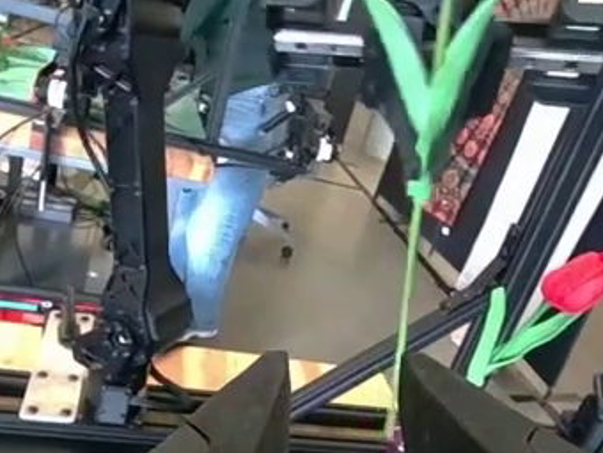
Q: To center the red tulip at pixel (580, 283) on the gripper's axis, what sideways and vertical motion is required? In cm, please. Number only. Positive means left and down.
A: (-17.0, 7.0)
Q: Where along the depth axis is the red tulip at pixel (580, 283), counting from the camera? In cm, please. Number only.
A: 36.7
